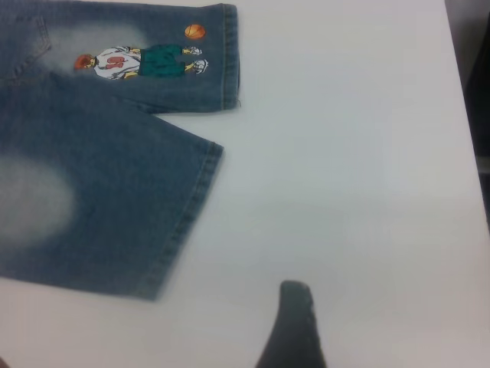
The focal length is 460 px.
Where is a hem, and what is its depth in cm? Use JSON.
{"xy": [148, 287], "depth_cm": 42.6}
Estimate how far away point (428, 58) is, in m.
0.571
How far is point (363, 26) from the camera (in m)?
0.608
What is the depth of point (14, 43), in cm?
61.6
